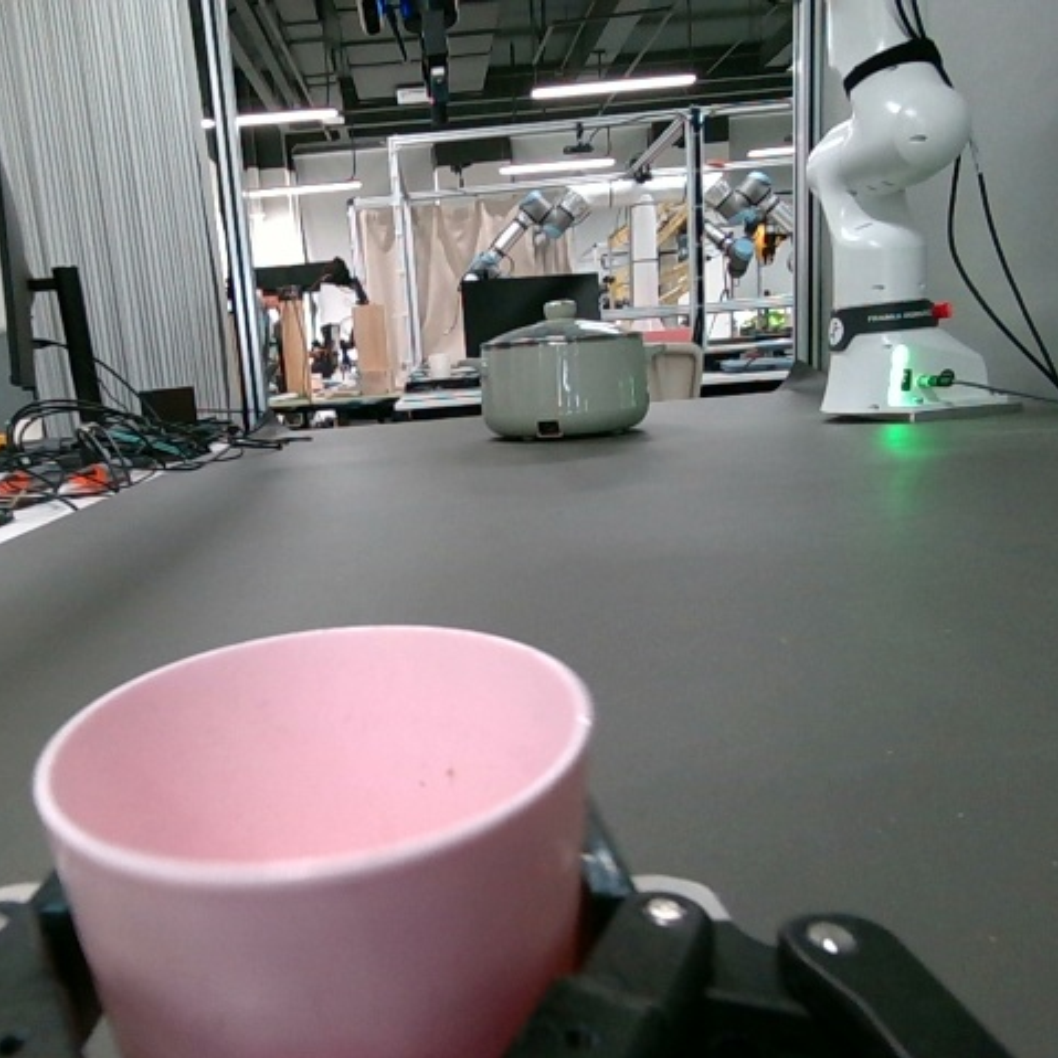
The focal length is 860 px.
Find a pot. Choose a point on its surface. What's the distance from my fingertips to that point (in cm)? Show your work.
Where the fingertips would meet: pixel (357, 862), depth ≈ 16.4 cm
Pot: pixel (564, 376), depth ≈ 117.2 cm
Ahead = object depth - fingertip depth = 117.2 - 16.4 = 100.8 cm
Right of the fingertips ≈ 22.0 cm
Down from the fingertips ≈ -28.5 cm
Distance = √(ahead² + right² + down²) = √(100.8² + 22.0² + (-28.5)²) = 107.0 cm
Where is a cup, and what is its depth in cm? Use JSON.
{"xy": [319, 833], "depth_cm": 14.9}
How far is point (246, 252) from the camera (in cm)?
178.4
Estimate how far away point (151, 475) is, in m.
1.200
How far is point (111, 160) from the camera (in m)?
2.846
